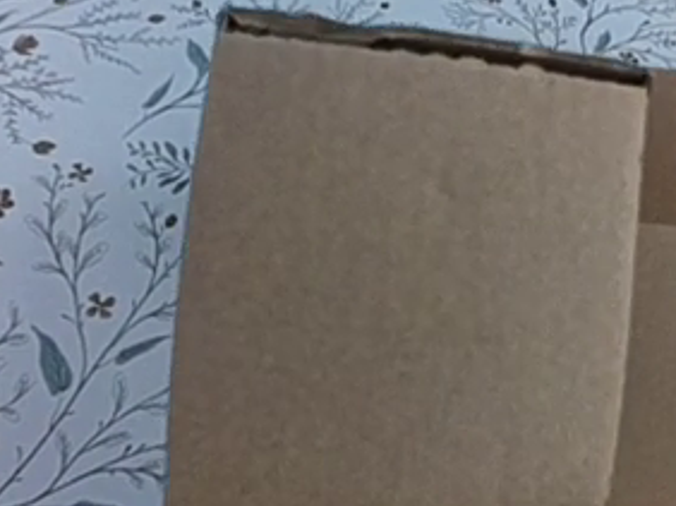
Q: From the camera, how far is the spot at x=590, y=356 (cm)? Round it.
A: about 10 cm
Q: how far away is the spot at x=355, y=39 from the camera in this shot
Report lengths in cm. Round it.
A: about 9 cm
Q: Estimate the camera's range to the spot at x=94, y=77. Report lengths in cm. Round it.
A: about 44 cm
Q: Calculate the distance from the spot at x=137, y=1 to the spot at x=545, y=248. Report lengths in cm. Round it.
A: about 43 cm
Q: Say the depth of the spot at x=545, y=248. Report lengths in cm. Round it.
A: about 10 cm
Q: Estimate the real-world distance between the spot at x=51, y=56 and the spot at x=94, y=77. Report lengths in cm. Round it.
A: about 3 cm
Q: What's the camera's distance to the spot at x=137, y=1 (cm)? Round it.
A: about 47 cm
